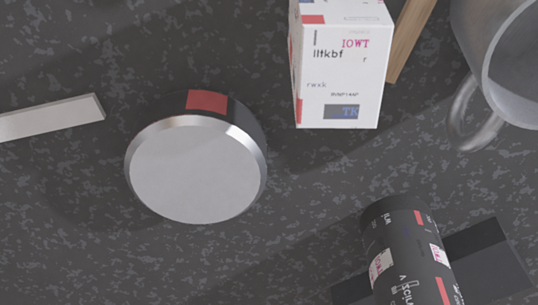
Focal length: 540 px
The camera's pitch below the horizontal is 52 degrees.
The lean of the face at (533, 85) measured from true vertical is 3 degrees.
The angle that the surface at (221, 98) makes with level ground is 90 degrees.
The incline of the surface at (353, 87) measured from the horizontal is 0 degrees.
